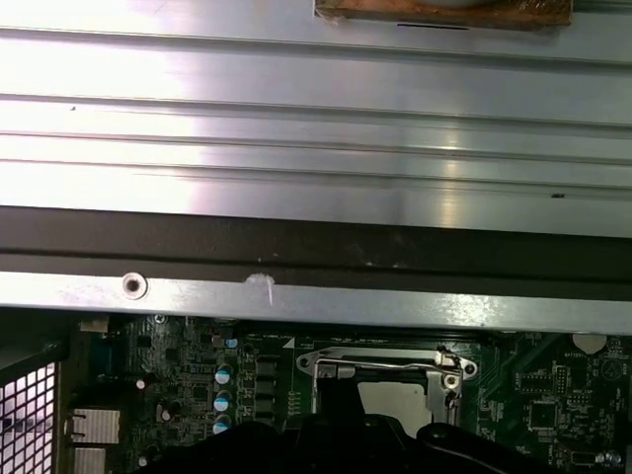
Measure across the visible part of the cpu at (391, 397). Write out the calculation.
True size ≈ 4.4 cm
Edge pixels: (361, 382), (430, 418)
Size in the image = √((430 - 361)² + (418 - 382)²) = 78 px
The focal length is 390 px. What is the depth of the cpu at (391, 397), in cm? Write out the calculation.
Depth = focal length × true size / size in the image = 390 × 4.4 / 78 = 22.0 cm
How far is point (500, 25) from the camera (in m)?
0.241
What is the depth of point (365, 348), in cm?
21.9
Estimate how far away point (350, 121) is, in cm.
24.8
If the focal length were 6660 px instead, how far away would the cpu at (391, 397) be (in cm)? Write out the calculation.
Depth = focal length × true size / size in the image = 6660 × 4.4 / 78 = 375.7 cm
